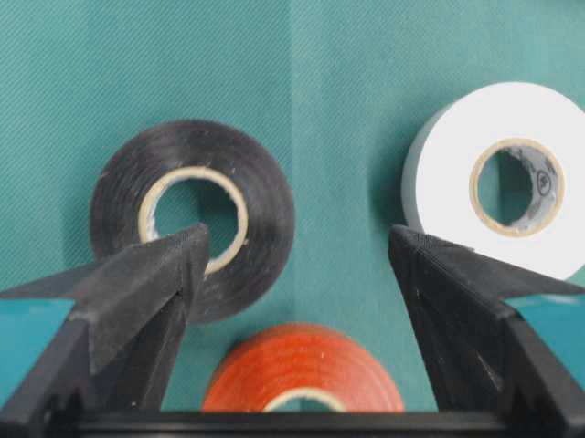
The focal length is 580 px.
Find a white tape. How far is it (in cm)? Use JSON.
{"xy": [447, 172], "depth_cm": 20.7}
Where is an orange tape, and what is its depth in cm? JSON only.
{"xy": [305, 370], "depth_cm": 20.1}
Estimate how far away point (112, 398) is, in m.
0.125
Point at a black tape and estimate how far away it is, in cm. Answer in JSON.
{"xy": [265, 192], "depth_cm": 20.0}
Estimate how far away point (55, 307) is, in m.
0.097
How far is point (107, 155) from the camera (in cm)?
21.3
